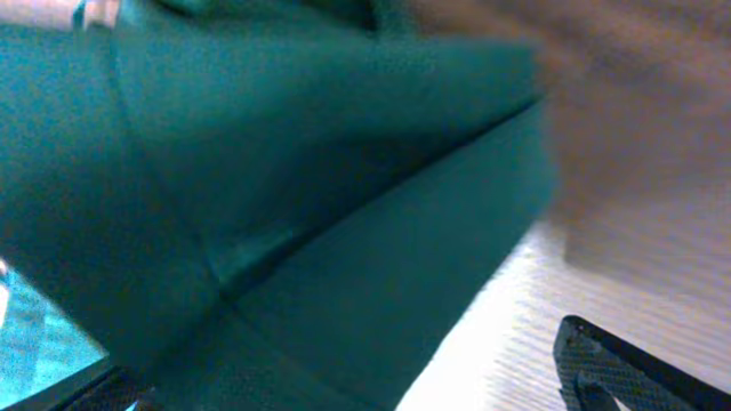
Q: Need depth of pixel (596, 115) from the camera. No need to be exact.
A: approx. 10 centimeters
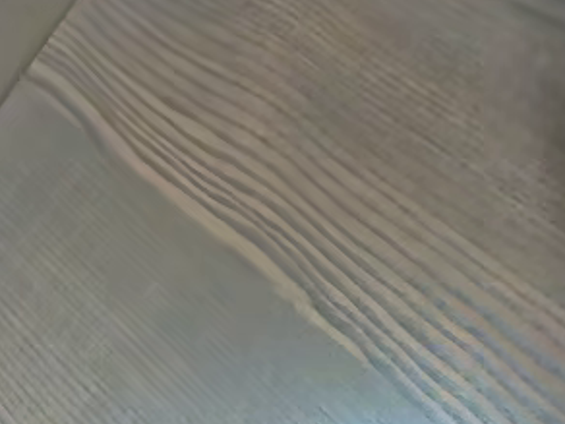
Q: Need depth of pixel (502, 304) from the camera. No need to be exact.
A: approx. 30 centimeters
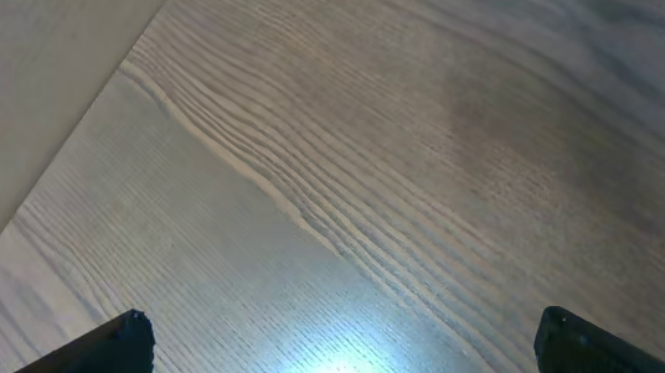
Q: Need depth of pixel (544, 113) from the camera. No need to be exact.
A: approx. 30 centimeters
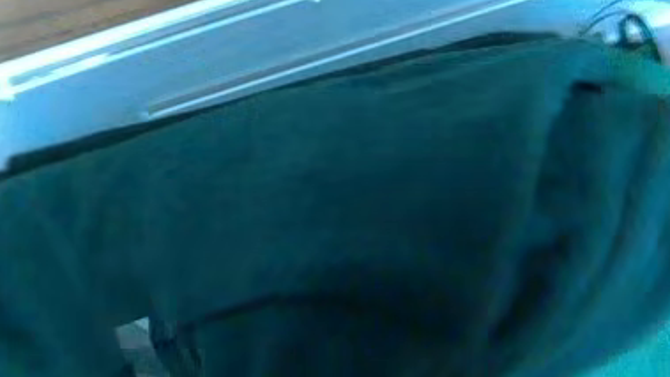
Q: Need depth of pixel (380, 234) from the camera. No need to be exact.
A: approx. 14 centimeters
